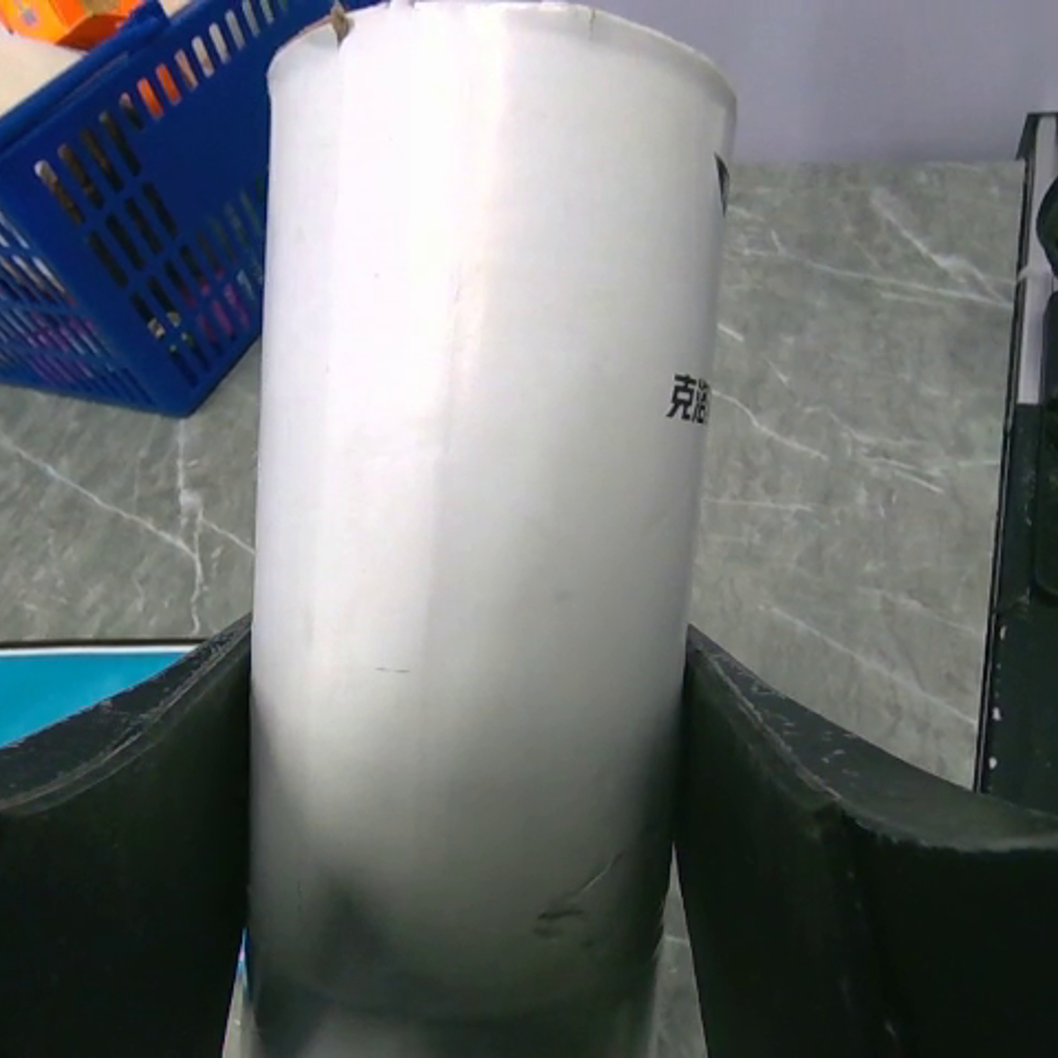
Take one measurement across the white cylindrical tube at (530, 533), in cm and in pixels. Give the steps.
Real size: about 5.4 cm
Edges: (258, 525), (693, 538)
Size in pixels = sqrt((693 - 258)^2 + (538 - 525)^2) = 435 px
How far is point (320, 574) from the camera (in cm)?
9.9
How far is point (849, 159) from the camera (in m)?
0.63
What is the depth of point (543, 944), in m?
0.10
